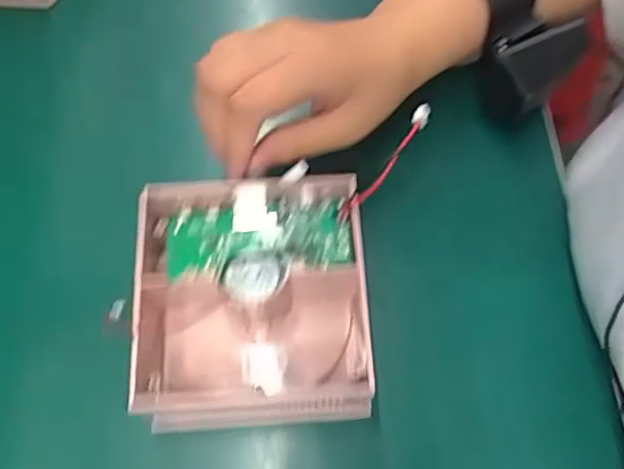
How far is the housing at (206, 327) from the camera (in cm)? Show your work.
Endpoints: (242, 181), (240, 426)
Physical size: about 11.4 cm
Apparent size = sqrt((242 - 240)^2 + (426 - 181)^2) = 245 px
Focal length: about 630 px
Depth = focal length * physical size / apparent size = 630 * 11.4 / 245 = 29.3 cm
